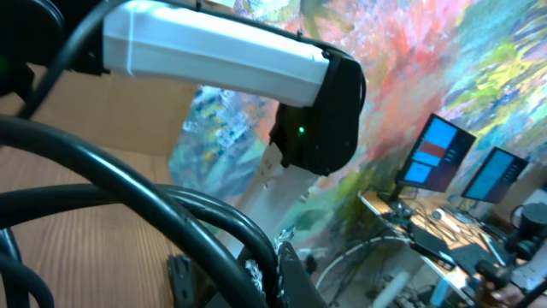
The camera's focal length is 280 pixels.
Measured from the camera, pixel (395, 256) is 131.2 centimeters away.
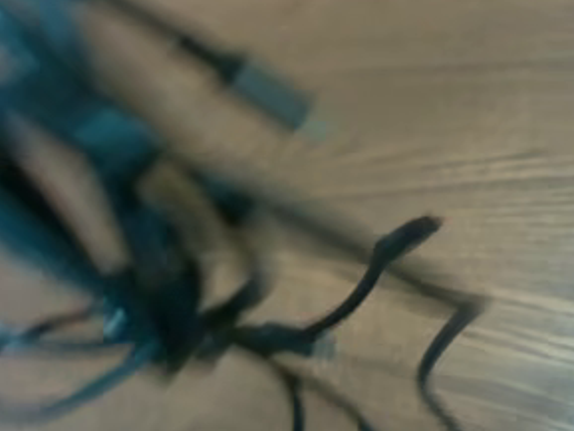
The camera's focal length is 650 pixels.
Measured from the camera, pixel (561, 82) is 51.7 centimeters away.
